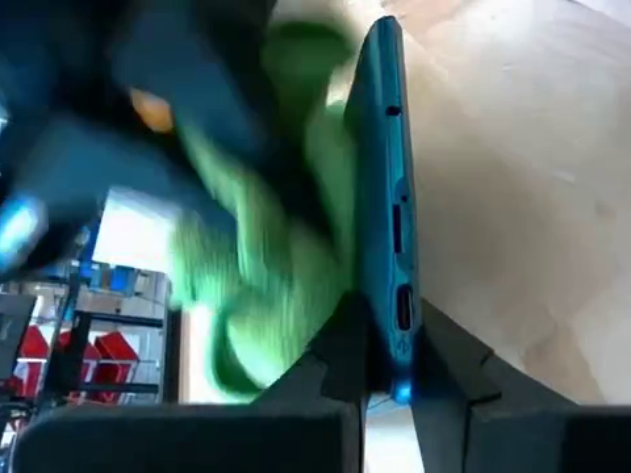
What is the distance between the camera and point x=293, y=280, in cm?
11.8 cm

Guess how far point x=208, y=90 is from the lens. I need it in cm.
11.0 cm

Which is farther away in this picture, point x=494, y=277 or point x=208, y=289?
Point x=494, y=277

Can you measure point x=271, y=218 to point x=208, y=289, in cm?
3.1 cm

